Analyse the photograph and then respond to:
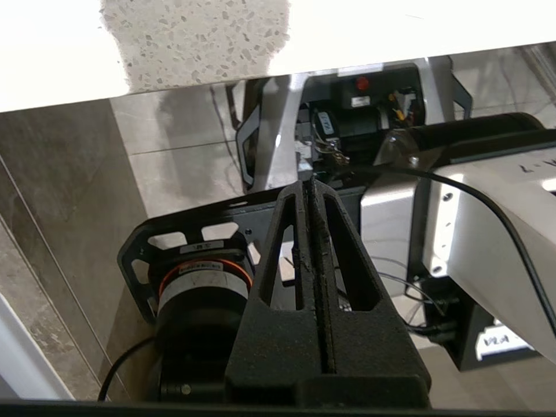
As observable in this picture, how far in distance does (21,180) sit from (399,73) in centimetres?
86.6

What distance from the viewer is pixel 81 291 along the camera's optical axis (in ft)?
2.384

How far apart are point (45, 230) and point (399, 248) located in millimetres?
574

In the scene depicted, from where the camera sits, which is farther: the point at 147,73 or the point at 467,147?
the point at 467,147

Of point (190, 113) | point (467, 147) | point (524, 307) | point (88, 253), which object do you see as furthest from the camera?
point (190, 113)

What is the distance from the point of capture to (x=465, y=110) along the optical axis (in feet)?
3.249

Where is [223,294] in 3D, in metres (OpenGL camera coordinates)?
(-0.046, -0.072, -0.315)

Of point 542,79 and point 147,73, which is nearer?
point 147,73

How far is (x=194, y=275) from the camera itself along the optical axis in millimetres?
327

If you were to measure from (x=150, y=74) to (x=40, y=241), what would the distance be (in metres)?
0.535

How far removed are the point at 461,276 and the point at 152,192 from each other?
3.434ft

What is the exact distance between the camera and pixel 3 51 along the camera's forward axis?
18.8 cm

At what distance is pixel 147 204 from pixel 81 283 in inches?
22.02

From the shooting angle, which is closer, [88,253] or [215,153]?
[88,253]

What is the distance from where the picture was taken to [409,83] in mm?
990

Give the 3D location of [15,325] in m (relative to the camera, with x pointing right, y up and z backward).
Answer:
(-0.436, -0.194, -0.616)

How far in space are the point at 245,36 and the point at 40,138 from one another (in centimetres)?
61.7

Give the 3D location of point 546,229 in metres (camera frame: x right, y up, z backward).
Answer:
(0.200, -0.016, -0.283)

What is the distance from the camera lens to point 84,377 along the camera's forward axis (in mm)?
721

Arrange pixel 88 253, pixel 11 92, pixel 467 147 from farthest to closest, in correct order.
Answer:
1. pixel 88 253
2. pixel 467 147
3. pixel 11 92

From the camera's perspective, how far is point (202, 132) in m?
1.182

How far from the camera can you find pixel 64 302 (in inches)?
25.86

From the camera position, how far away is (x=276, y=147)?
916 millimetres
